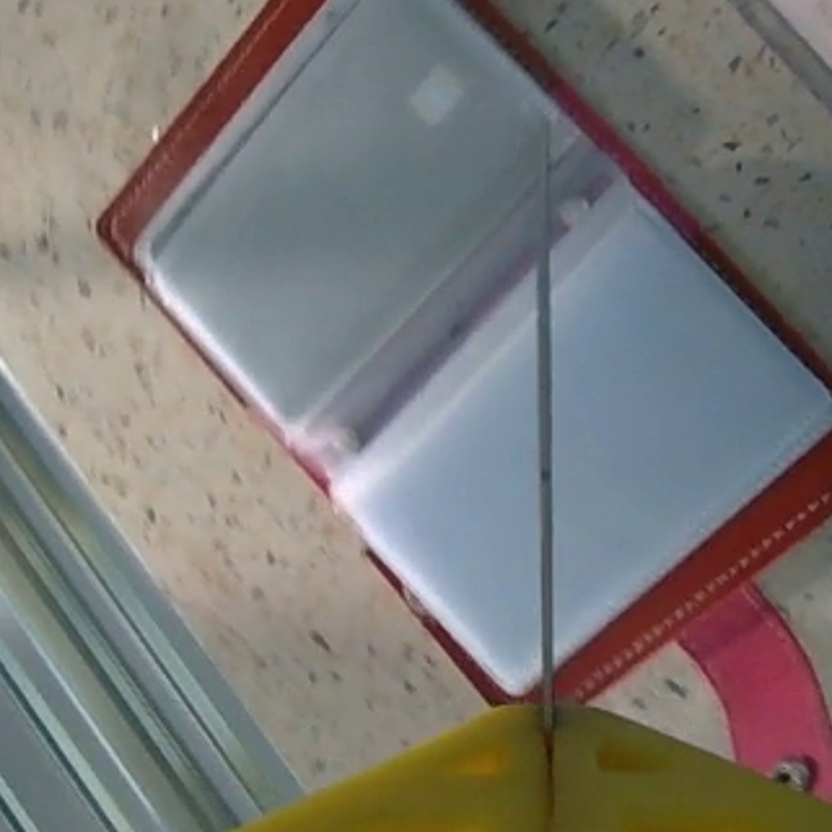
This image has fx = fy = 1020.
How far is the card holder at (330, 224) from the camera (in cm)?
21.8
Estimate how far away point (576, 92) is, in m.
0.205
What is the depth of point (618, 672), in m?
0.213
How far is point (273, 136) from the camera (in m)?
0.218
